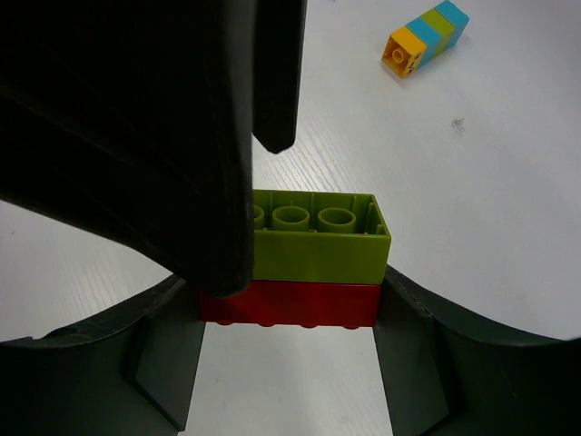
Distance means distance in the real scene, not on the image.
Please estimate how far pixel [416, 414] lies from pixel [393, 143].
About 273 mm

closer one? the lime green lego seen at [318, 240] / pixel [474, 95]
The lime green lego seen at [318, 240]

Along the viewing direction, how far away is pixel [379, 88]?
About 346 mm

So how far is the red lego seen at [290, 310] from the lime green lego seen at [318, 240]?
About 30 mm

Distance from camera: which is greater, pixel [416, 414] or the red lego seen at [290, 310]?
The red lego seen at [290, 310]

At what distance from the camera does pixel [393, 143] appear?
About 326 mm

